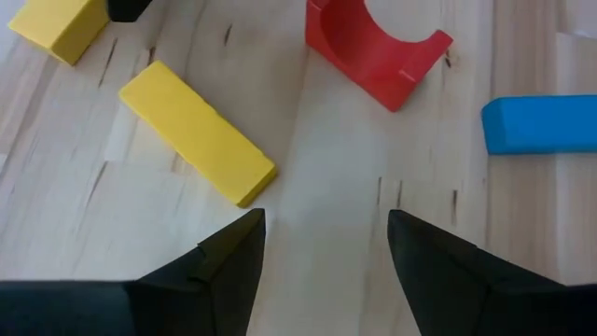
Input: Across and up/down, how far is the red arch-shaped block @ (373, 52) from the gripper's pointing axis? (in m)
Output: right 0.025 metres; up 0.059 metres
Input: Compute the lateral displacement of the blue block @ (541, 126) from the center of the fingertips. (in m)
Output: right 0.100 metres
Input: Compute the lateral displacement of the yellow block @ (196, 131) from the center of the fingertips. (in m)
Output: left 0.057 metres
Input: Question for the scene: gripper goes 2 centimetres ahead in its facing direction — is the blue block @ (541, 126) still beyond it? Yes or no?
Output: yes
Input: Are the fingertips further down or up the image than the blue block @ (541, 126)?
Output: down
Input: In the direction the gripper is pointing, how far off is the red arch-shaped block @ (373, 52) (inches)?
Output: 2.4 inches
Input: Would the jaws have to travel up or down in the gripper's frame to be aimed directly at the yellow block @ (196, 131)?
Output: up
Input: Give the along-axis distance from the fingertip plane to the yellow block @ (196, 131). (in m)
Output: 0.034 metres
